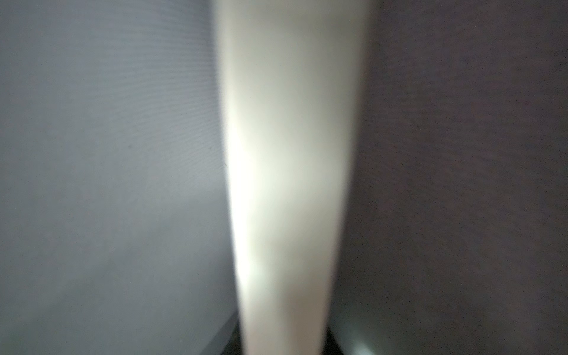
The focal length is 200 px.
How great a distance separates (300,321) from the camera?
2.59 inches

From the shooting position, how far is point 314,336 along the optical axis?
0.194ft

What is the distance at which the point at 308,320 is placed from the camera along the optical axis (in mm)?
61

